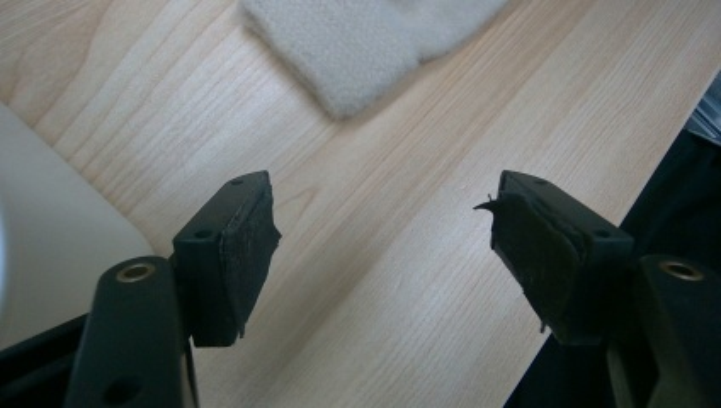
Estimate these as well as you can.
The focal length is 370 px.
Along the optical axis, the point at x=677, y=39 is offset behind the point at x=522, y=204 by 12.5 cm.
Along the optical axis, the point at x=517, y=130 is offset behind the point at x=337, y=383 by 3.8 cm.
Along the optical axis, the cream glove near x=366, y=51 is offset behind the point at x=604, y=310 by 9.4 cm.
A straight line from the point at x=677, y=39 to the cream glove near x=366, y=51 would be 19.4 cm long.
